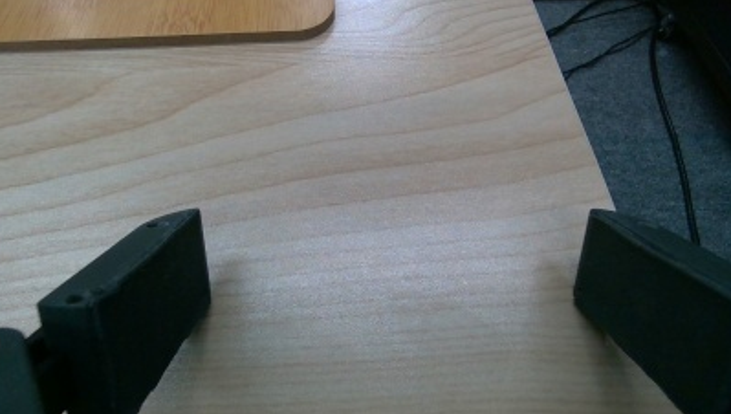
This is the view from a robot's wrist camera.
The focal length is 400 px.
[INFO] the orange mat at x=156, y=11 depth value (centimeters): 13.7
[INFO] point x=37, y=350 z-depth (centimeters): 5.5
[INFO] point x=352, y=365 camera range (centimeters): 9.1
[INFO] point x=381, y=149 distance from viewpoint (centimeters): 11.7
